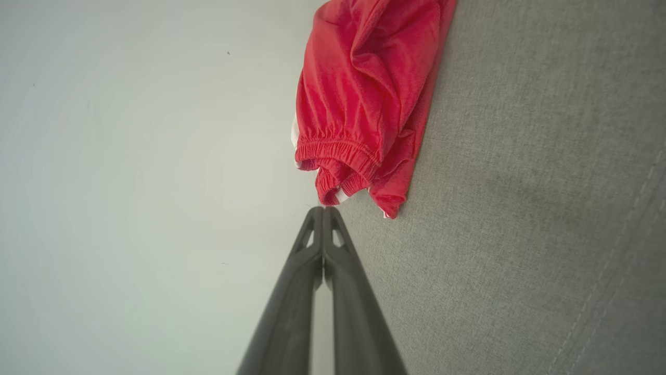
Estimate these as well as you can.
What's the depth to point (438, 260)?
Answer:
0.175 m.
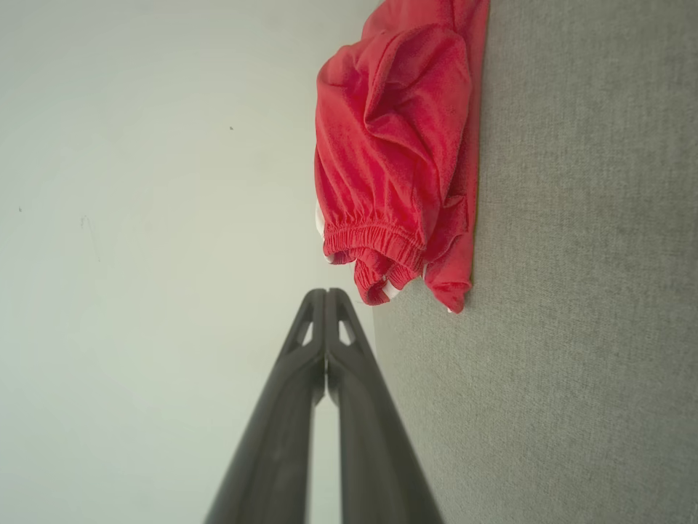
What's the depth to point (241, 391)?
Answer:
0.548 m.
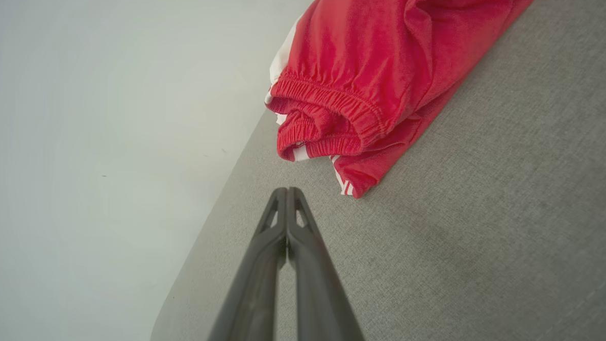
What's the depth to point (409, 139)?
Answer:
0.156 m.
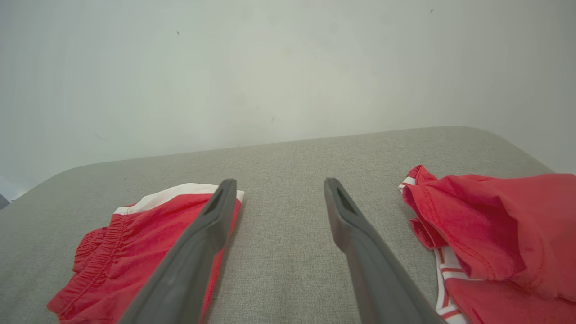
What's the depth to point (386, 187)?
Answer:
0.266 m.
